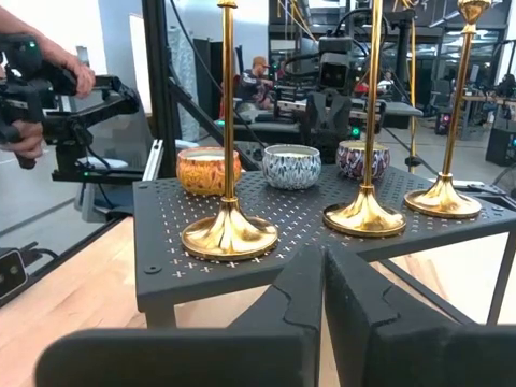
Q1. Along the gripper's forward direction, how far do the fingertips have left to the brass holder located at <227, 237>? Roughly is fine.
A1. 11 cm.

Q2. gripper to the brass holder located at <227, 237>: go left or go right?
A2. Left.

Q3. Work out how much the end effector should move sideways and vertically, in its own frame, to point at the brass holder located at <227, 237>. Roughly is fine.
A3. 5 cm to the left, 5 cm down.

